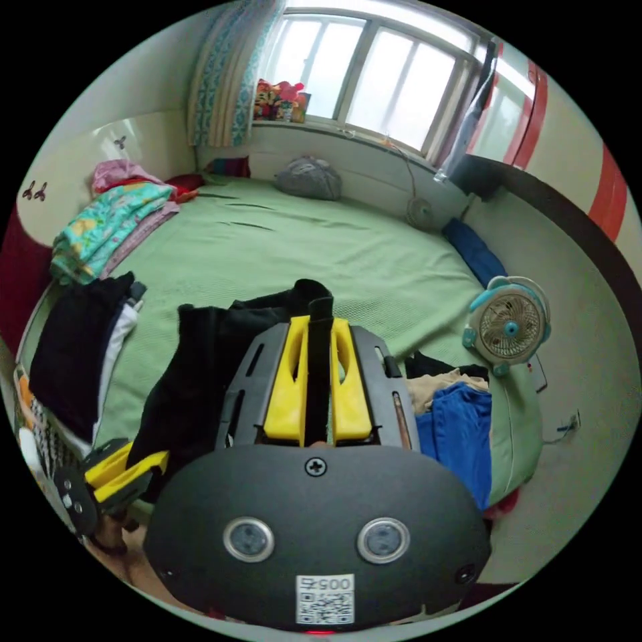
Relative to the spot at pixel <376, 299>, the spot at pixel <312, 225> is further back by 9.0 inches.
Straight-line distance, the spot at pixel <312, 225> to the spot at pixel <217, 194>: 23.9 inches.
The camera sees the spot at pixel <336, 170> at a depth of 38.6 inches.
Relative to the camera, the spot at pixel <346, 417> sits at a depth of 2.6 inches.
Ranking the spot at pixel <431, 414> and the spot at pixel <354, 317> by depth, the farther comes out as the spot at pixel <354, 317>.
